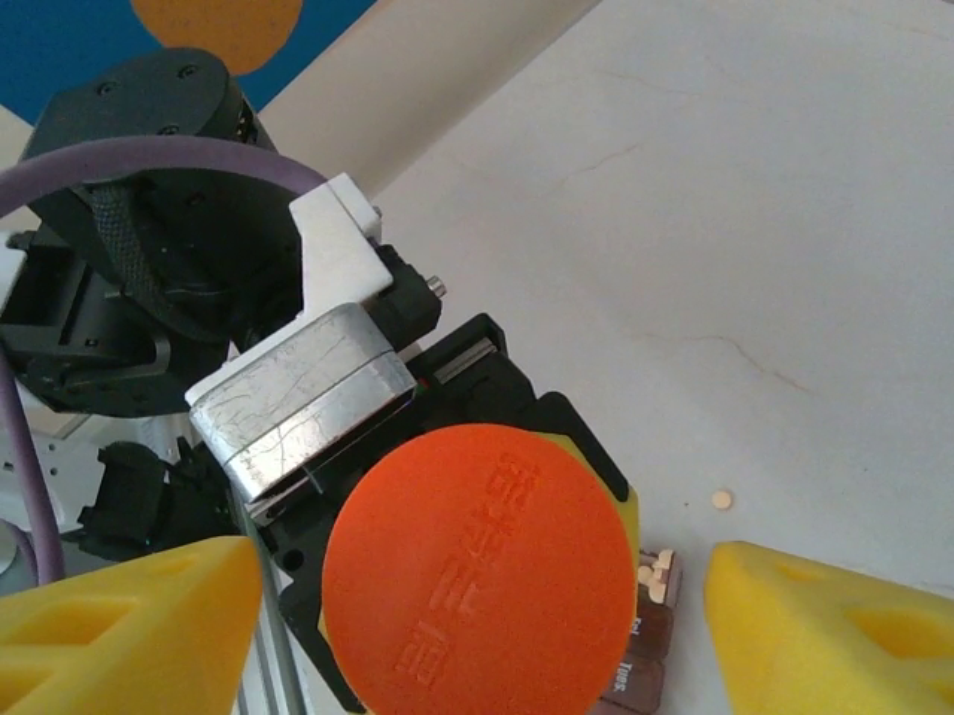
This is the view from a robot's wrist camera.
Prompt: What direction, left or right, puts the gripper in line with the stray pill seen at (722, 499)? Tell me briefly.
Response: The answer is right.

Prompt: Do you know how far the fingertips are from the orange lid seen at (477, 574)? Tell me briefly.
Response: It's 0.8 cm.

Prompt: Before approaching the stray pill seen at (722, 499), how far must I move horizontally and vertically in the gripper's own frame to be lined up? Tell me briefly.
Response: Move 15.2 cm to the right and 17.2 cm down.

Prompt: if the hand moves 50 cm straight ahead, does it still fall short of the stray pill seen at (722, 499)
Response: No

